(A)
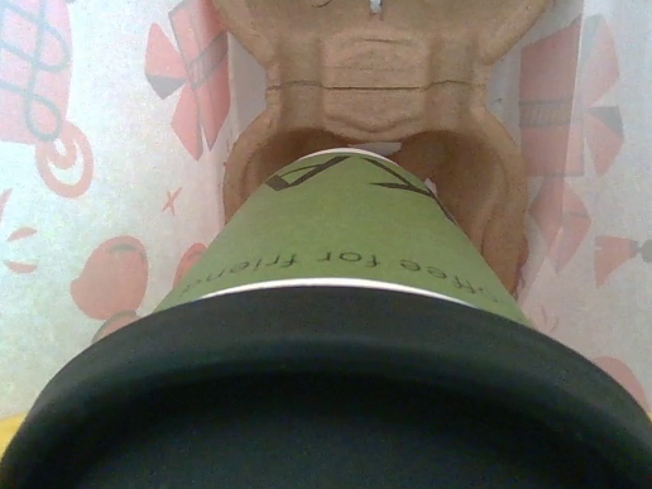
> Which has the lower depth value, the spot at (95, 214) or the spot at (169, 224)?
the spot at (95, 214)
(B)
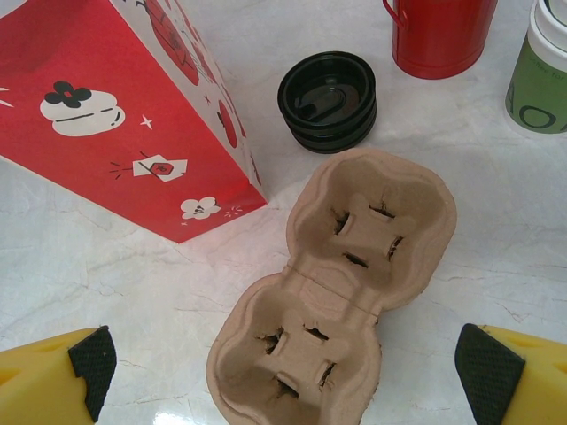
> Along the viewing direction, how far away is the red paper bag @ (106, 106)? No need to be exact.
0.19m
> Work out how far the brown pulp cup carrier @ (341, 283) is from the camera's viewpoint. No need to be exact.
0.23m
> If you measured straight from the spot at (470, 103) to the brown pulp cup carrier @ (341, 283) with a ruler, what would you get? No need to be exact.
0.24m
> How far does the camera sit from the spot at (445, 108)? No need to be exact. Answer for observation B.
0.34m
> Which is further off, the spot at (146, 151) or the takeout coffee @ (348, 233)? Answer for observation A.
the spot at (146, 151)
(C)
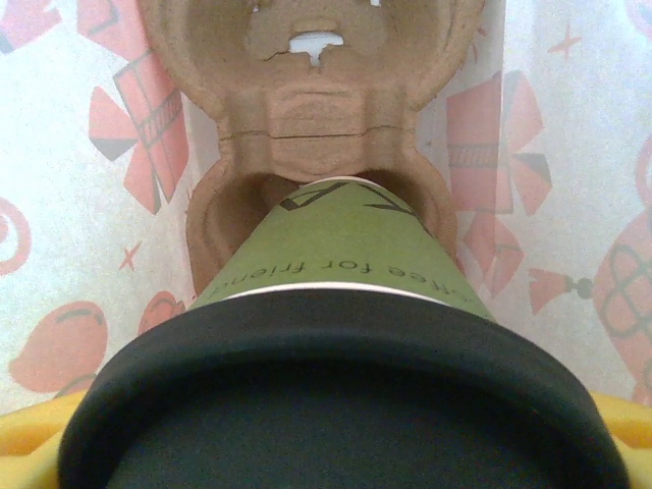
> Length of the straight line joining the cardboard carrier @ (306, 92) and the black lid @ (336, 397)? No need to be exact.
0.12m
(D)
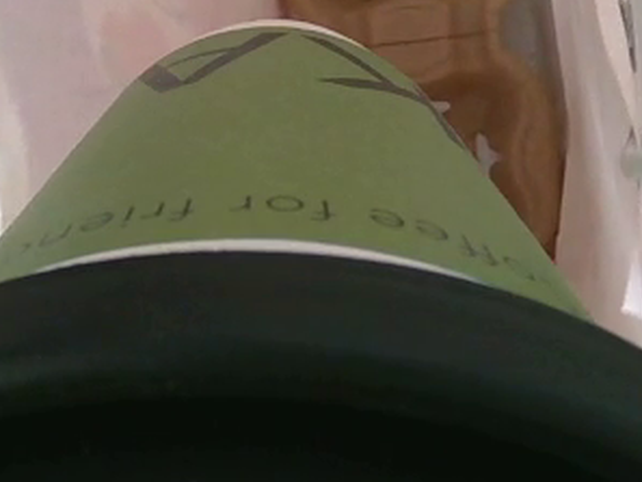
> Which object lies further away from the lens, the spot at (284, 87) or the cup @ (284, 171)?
the spot at (284, 87)
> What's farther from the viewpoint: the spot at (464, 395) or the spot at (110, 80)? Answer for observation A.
the spot at (110, 80)
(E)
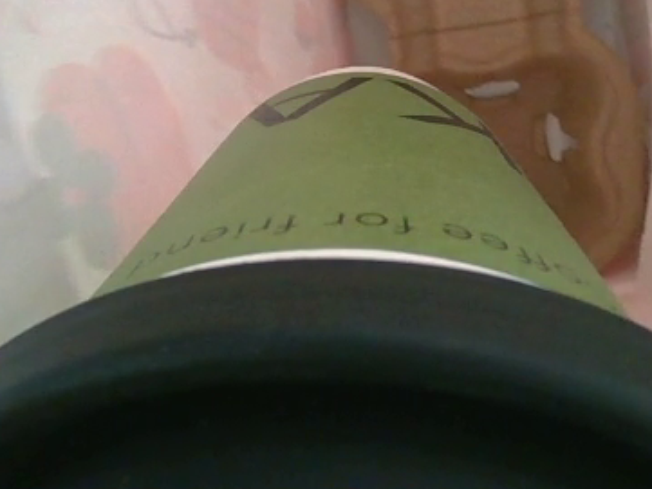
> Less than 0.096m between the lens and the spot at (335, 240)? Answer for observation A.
yes
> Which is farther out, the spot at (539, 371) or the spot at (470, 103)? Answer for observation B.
the spot at (470, 103)
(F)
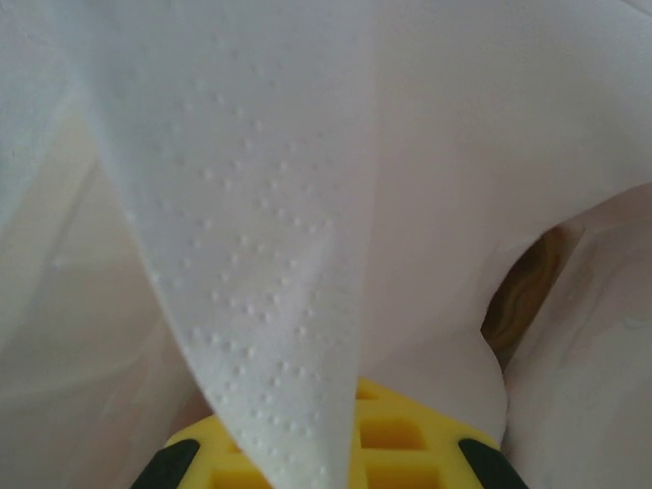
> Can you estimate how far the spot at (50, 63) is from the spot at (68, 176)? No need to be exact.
0.11m
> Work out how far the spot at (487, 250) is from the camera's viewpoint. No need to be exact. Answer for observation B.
0.29m
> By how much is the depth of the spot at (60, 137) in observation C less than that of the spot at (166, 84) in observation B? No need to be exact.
0.08m
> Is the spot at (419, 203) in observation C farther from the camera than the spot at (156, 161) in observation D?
yes
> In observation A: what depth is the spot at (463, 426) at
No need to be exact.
0.05m
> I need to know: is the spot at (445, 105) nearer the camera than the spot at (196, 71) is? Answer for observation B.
no
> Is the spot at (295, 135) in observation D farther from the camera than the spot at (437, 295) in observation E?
yes
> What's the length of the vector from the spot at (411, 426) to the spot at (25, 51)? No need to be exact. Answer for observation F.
0.48m
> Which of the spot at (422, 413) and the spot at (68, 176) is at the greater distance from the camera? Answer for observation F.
the spot at (68, 176)
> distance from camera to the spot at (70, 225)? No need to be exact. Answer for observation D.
0.07m
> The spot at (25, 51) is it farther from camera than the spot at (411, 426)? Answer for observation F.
yes
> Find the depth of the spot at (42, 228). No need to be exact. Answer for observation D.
0.07m
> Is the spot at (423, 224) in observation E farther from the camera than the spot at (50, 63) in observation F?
no
